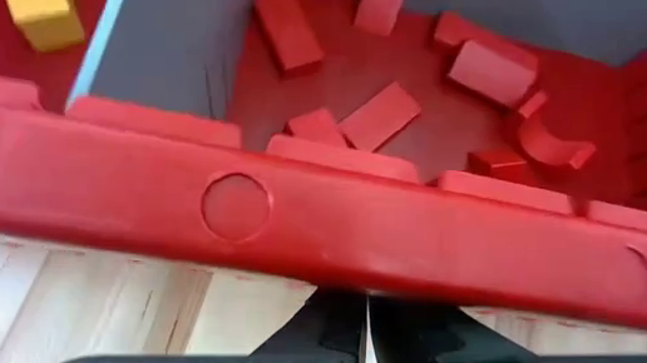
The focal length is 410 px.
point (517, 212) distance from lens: 0.062 m.
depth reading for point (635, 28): 0.286 m.
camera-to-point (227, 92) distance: 0.255 m.
